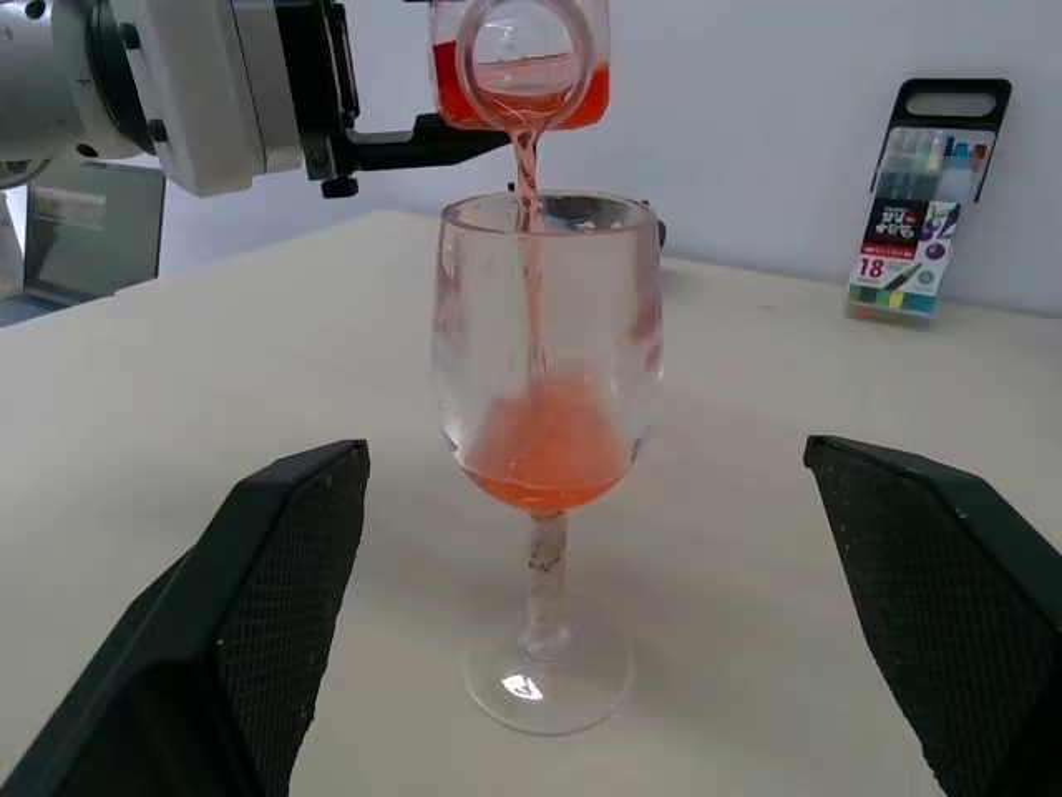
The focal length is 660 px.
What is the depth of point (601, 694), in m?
0.236
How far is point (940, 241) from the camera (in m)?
0.501
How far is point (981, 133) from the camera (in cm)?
50.0
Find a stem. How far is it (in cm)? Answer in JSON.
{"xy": [548, 638], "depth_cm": 25.8}
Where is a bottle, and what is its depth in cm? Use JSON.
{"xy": [518, 62], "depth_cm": 17.5}
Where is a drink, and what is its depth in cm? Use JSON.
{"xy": [561, 472], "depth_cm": 17.9}
